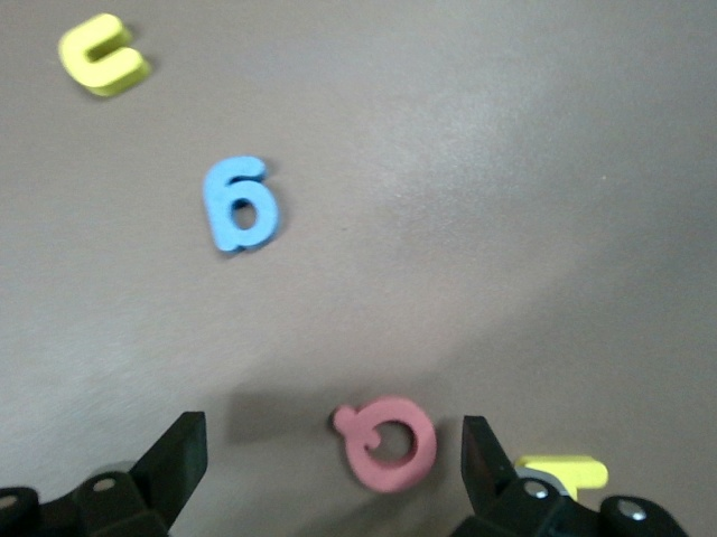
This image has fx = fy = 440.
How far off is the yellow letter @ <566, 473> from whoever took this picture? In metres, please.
It's 0.153 m away.
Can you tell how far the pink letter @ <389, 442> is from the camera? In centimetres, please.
The camera is 15.9 cm from the pink letter @ <389, 442>.
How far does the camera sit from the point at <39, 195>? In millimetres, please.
I'd say 158 mm.
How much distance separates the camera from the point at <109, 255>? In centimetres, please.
That's 15.8 cm.
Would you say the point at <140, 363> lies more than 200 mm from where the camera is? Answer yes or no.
No.
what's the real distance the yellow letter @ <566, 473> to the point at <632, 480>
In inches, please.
Around 1.2 in.
